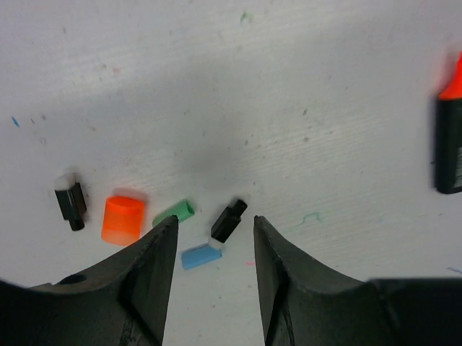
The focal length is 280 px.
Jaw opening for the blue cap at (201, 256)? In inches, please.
It's about 0.5 inches across.

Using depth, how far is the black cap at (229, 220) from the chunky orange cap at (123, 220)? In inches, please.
Somewhere around 2.9 inches.

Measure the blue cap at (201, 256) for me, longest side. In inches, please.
Best guess, 1.2 inches.

